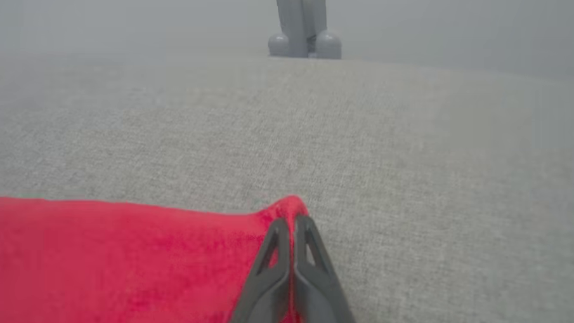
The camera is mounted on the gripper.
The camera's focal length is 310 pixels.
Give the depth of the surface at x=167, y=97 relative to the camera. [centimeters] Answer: Around 23.4 centimeters.
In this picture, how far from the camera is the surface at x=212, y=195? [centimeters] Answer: Around 15.3 centimeters.
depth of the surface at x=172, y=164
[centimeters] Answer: Around 17.6 centimeters.
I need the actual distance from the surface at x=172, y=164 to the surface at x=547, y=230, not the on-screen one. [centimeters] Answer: Around 17.5 centimeters.
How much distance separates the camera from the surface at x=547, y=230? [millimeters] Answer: Around 113 millimeters.
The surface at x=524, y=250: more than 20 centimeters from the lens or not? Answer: No.
